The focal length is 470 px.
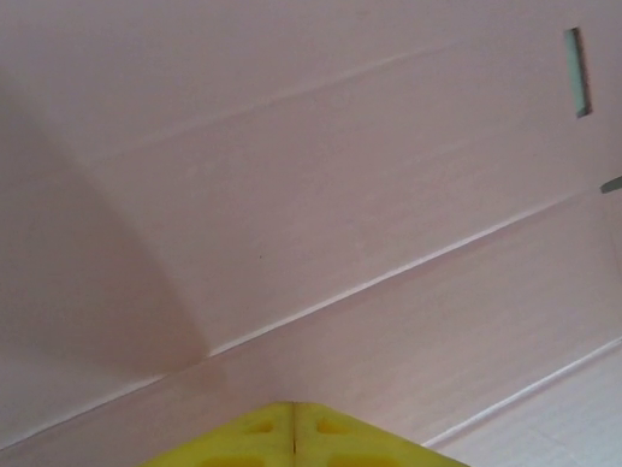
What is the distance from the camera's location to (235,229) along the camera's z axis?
0.092 metres

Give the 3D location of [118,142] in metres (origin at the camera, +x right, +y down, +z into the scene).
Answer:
(-0.034, -0.016, 0.083)

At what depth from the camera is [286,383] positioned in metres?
0.099

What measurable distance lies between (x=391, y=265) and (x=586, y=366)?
66mm

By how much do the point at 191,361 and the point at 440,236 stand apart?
60 millimetres

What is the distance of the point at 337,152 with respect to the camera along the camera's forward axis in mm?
97

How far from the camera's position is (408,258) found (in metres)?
0.105

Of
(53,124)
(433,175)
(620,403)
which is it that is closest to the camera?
(53,124)

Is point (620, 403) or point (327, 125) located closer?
point (327, 125)

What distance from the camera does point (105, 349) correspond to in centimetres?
8.7

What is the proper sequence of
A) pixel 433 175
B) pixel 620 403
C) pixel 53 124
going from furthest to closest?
pixel 620 403 → pixel 433 175 → pixel 53 124

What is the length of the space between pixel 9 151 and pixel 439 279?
0.089 meters

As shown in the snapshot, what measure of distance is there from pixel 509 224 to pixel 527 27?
44 mm

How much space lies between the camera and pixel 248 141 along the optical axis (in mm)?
91

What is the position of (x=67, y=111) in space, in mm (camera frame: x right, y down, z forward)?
(-42, -21, 80)

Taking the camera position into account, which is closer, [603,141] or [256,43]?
[256,43]

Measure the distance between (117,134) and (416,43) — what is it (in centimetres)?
6.3

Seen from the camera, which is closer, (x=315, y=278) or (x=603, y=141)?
(x=315, y=278)

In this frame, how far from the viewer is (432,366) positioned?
11.0 cm

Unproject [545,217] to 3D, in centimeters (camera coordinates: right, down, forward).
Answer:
(5.6, -0.4, 11.6)

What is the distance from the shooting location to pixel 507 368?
11.8cm

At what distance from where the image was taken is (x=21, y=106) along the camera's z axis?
78 mm
